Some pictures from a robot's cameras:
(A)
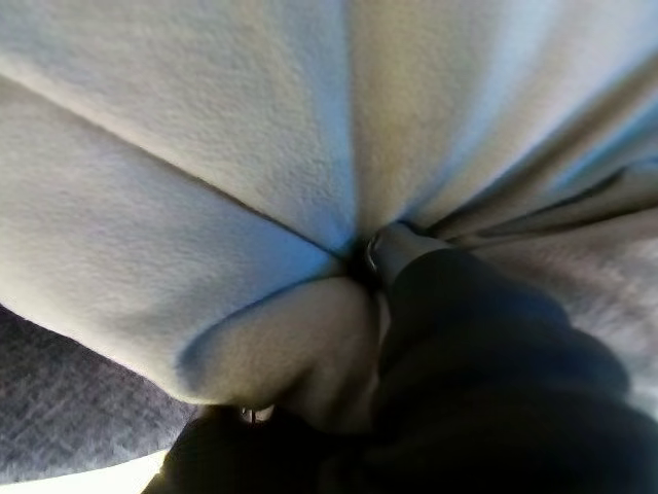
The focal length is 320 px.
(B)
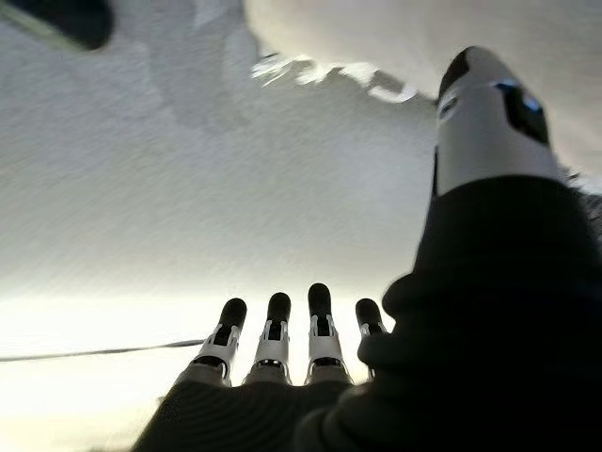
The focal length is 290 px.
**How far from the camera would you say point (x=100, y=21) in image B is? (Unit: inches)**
Roughly 9.8 inches from the viewpoint.

